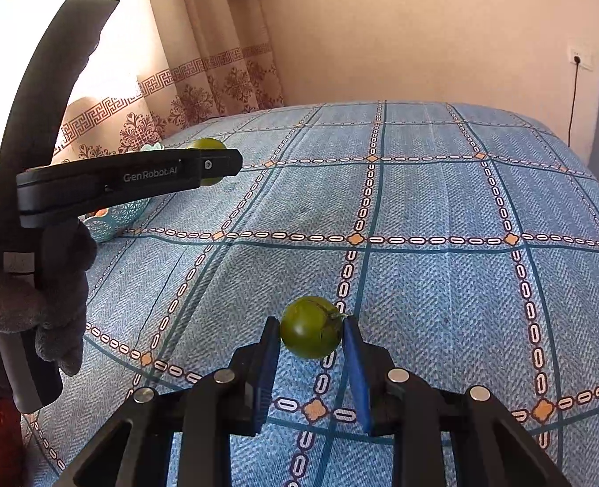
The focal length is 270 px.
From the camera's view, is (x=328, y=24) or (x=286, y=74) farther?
(x=286, y=74)

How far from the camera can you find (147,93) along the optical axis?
1.884ft

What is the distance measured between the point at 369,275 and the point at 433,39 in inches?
48.69

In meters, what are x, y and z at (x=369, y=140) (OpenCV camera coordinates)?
(0.090, -0.134, 0.327)

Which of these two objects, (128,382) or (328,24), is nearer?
(128,382)

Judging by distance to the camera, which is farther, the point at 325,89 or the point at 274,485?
the point at 325,89

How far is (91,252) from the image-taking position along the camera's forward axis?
113 mm

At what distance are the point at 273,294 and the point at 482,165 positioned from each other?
25.0 cm

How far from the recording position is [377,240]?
0.204 meters

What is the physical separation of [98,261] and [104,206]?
258 mm

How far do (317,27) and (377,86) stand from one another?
0.401 meters

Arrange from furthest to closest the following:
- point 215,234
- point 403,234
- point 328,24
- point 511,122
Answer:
1. point 328,24
2. point 511,122
3. point 215,234
4. point 403,234

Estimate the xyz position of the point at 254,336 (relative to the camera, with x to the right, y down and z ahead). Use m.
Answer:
(-0.030, 0.060, 0.168)

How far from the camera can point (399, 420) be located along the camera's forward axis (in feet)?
0.194

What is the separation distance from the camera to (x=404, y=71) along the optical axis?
98.5 centimetres

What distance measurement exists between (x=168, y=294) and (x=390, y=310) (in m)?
0.174

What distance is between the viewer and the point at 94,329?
0.634 ft

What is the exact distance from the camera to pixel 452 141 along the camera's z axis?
0.947 ft

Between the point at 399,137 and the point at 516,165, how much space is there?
15.6cm

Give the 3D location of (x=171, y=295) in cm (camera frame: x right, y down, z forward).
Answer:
(-10.8, 4.2, 20.8)

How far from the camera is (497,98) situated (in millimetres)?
880

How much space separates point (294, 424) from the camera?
0.398 feet

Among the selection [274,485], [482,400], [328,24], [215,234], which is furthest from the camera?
[328,24]
